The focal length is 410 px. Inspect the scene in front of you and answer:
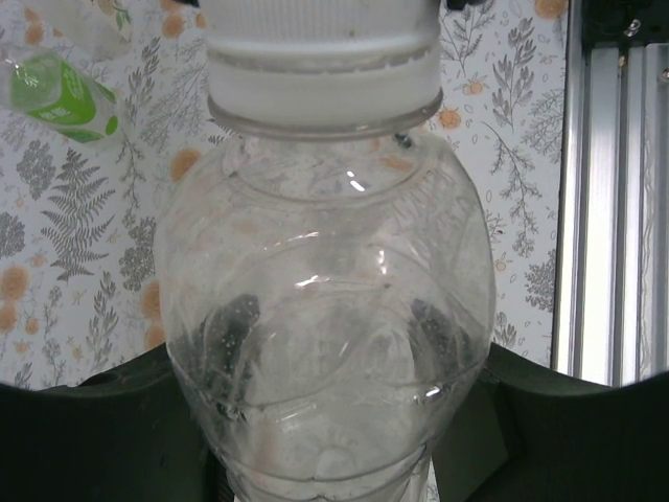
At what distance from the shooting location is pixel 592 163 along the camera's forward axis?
357 millimetres

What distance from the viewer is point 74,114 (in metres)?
0.40

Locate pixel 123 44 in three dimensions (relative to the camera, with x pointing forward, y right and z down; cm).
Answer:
(47.8, -24.4, -24.5)

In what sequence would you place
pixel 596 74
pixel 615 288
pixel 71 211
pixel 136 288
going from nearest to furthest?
pixel 615 288, pixel 596 74, pixel 136 288, pixel 71 211

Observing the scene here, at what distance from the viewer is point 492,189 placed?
1.219 ft

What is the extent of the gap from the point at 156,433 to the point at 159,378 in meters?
0.01

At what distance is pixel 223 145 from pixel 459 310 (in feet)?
0.94

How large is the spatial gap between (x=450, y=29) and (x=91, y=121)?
0.37m

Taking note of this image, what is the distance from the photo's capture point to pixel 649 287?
33.4 centimetres

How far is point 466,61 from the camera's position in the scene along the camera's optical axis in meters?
0.39

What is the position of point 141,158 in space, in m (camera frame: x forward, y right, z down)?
(0.459, -0.213, -0.105)

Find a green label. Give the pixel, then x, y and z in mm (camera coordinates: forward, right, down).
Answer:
[61, 96], at (378, -251, -145)

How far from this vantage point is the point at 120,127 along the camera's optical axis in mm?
454

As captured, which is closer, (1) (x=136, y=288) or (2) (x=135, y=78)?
(1) (x=136, y=288)

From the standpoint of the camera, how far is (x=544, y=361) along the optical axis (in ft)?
1.12

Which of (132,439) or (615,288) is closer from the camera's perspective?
(132,439)

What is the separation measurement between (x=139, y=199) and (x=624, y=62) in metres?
0.50

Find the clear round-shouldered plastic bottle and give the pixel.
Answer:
[324,261]

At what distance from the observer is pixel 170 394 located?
75 mm
